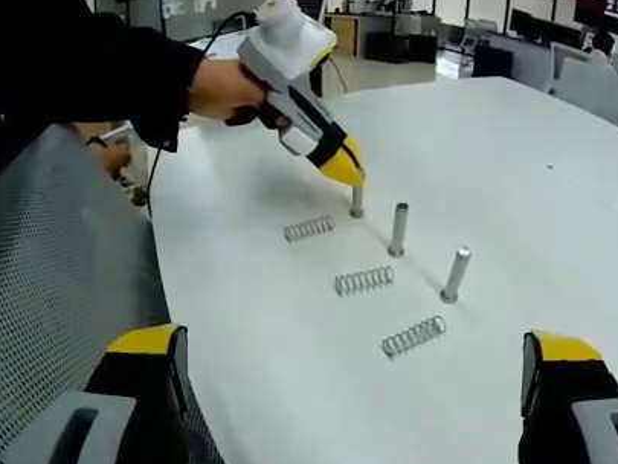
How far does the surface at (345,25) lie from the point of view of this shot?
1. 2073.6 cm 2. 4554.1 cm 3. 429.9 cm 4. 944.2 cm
3.

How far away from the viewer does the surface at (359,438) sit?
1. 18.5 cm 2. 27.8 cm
1.

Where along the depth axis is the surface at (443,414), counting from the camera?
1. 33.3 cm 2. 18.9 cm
2.

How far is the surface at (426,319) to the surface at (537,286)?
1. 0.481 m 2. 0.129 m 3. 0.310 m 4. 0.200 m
2.

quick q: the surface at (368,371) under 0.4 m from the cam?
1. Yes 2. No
1.

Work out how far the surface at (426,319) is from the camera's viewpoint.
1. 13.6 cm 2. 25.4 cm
2.

